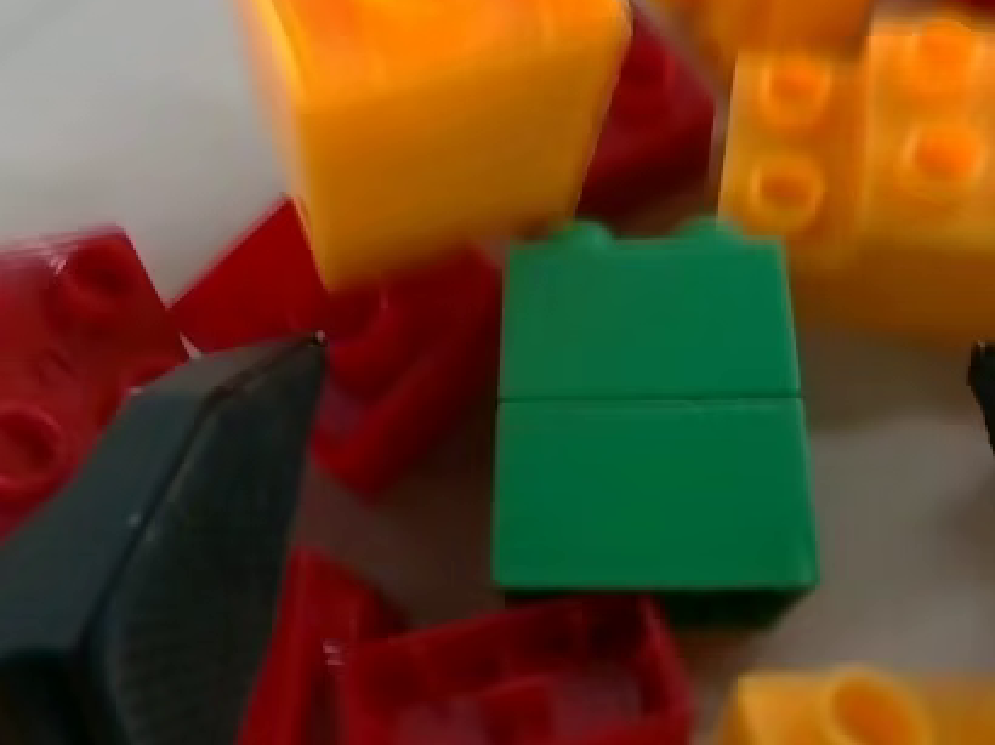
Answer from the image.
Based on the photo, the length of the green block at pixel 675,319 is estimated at 3.1cm.
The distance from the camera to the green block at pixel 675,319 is 10.3cm.
